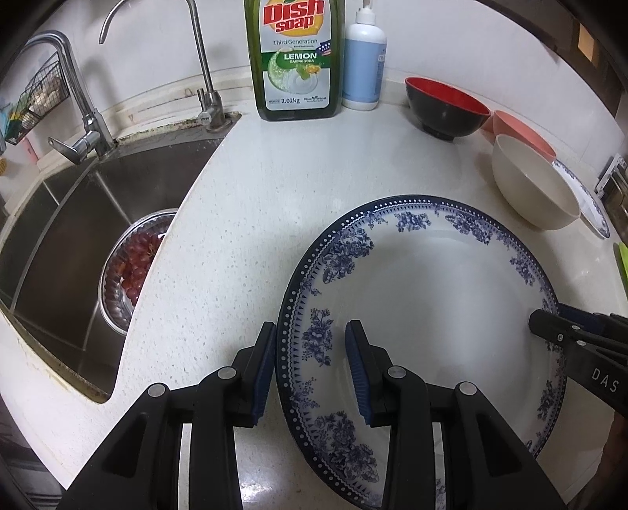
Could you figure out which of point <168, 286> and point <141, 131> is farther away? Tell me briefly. It's point <141, 131>.
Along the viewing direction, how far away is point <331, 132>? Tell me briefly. 24.6 centimeters from the camera.
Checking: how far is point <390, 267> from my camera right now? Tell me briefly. About 14.4 centimeters from the camera.
